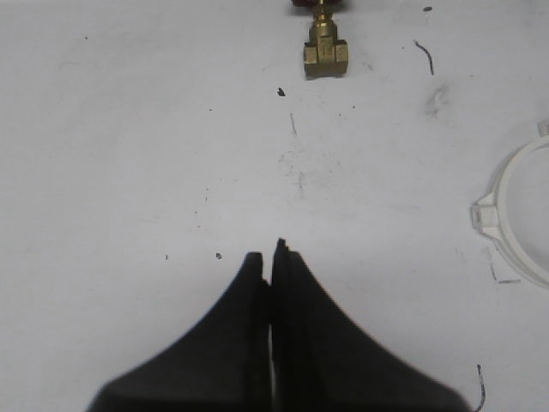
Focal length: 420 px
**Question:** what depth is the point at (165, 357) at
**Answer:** roughly 7.0 cm

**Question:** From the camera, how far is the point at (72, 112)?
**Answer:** roughly 34.5 cm

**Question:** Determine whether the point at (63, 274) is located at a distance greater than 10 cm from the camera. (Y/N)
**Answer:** Y

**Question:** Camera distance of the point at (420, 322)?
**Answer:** roughly 31.1 cm

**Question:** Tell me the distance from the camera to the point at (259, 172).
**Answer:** roughly 33.5 cm

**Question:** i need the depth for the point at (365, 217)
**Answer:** roughly 32.8 cm

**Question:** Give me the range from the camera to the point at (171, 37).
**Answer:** roughly 35.9 cm

